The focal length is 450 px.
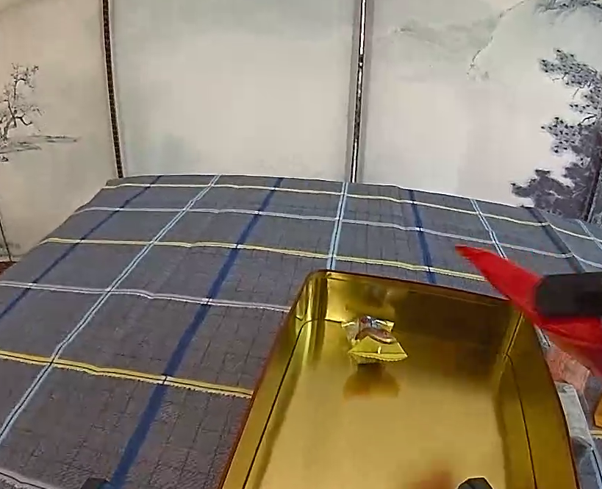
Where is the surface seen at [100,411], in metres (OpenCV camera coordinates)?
(-0.137, 0.107, 0.270)

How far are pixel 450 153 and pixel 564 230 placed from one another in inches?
10.90

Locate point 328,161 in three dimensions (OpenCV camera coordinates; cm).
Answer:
(5.4, -16.4, 87.8)

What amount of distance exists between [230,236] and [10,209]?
0.913m

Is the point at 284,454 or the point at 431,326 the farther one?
the point at 431,326

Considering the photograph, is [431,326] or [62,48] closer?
[431,326]

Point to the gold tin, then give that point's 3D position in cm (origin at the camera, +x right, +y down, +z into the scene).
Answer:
[394,448], at (5.9, 12.3, 25.3)

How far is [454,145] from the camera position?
0.827 m

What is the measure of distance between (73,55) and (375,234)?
76.9 centimetres

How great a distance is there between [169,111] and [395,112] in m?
0.437

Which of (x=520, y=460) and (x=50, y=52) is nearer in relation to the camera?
(x=520, y=460)

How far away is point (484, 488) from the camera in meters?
0.090

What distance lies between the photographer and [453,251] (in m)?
0.522

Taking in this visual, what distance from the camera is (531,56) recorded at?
2.369 feet

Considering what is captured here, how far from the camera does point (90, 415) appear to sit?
10.45 inches

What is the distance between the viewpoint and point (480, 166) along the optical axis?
834mm

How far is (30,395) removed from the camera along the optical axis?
27.8 cm

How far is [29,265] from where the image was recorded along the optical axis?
471 mm
